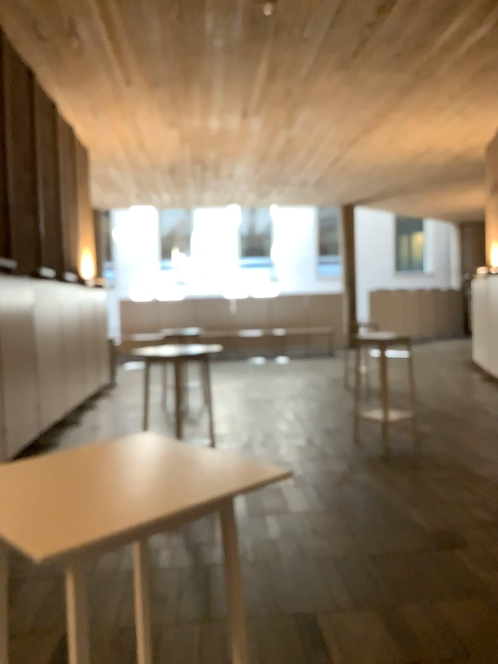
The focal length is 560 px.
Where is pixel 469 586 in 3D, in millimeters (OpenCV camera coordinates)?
(1186, 1400, 3004)

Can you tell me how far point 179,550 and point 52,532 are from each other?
2736 mm

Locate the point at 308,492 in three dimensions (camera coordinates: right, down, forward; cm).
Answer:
(48, 133, 444)

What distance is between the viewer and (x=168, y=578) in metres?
3.15

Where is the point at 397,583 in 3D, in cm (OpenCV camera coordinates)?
(81, 141, 305)

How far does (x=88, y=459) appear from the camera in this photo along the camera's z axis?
4.53 feet

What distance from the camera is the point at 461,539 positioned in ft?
11.7

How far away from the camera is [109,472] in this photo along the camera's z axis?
128cm

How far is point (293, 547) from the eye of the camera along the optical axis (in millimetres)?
3529

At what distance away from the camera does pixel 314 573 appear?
10.5 feet

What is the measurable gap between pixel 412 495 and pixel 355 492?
44 cm

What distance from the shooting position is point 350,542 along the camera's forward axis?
3.58 m

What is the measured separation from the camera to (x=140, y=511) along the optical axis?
1059 millimetres

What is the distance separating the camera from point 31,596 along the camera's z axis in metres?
3.04

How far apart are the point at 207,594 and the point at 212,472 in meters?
2.06
